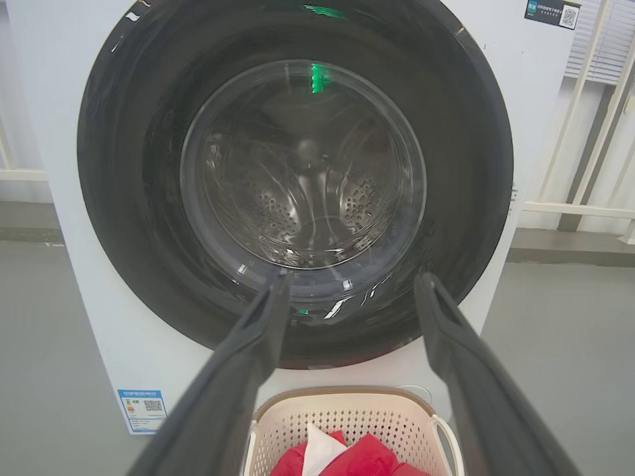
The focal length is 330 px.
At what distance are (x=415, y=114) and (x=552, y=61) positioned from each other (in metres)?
0.179

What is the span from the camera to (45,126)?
0.355 meters

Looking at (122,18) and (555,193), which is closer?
(122,18)

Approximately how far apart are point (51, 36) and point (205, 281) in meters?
0.299

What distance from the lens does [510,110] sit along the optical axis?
35.4 cm

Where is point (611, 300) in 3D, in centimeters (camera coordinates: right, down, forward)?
(104.7, 22.6, 101.5)

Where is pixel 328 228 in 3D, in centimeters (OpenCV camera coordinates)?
(1.7, -1.4, 46.1)

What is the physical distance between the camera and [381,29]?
0.294m

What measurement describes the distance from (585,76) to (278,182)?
1.369 metres

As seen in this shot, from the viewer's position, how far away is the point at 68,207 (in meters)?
0.394

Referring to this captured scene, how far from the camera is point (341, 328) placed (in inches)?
17.27

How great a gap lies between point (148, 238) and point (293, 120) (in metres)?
0.217

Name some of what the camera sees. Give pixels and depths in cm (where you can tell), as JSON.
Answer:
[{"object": "glass", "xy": [301, 198]}, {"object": "door", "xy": [126, 164], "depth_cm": 35.3}]

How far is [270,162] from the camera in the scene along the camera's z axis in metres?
0.421

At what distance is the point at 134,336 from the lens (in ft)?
1.563

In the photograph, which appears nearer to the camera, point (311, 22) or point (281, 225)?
point (311, 22)

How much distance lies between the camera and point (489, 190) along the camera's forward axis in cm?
34.7

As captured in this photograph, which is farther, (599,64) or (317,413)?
(599,64)
